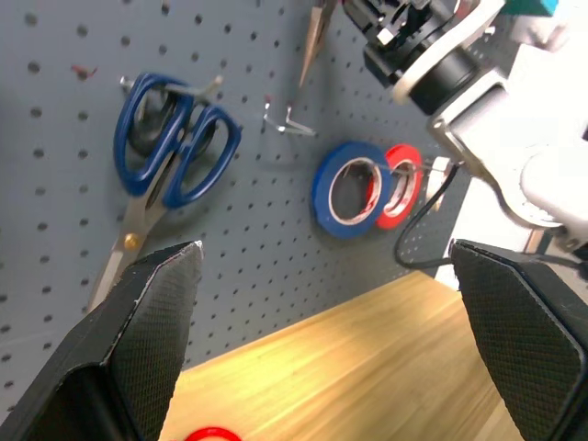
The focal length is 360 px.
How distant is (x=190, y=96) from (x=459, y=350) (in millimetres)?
505

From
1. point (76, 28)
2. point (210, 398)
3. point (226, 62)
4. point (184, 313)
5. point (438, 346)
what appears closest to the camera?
point (184, 313)

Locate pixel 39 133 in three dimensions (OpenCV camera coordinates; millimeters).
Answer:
(-161, -57, 228)

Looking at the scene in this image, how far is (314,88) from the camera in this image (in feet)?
1.183

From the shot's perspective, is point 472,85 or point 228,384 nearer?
point 472,85

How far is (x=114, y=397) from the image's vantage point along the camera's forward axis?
0.060 metres

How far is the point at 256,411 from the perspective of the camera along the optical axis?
364 mm

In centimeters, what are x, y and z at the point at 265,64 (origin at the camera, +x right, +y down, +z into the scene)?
(-2.4, -13.9, 31.7)

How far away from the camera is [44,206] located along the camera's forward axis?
24.6 centimetres

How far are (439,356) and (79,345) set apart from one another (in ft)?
1.753

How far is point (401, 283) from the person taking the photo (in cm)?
65.3

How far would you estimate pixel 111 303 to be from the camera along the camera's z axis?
68 mm

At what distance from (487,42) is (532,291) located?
0.651 meters

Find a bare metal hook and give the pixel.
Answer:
(290, 123)

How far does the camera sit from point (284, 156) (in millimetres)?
368

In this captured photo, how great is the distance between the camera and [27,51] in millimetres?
210

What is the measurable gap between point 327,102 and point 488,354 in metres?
0.334

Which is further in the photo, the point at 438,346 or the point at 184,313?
the point at 438,346
